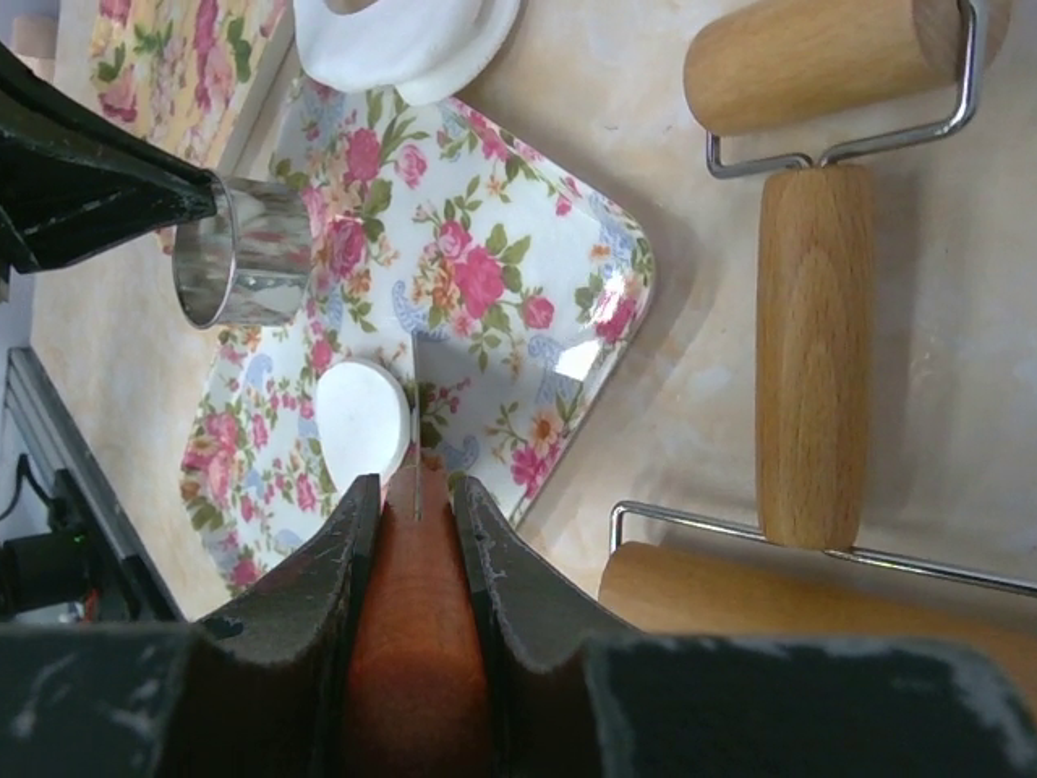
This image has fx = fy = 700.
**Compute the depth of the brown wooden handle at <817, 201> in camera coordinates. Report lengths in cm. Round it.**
16 cm

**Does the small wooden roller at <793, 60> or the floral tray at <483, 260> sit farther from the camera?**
the floral tray

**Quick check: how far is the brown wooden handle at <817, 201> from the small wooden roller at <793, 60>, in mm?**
31 mm

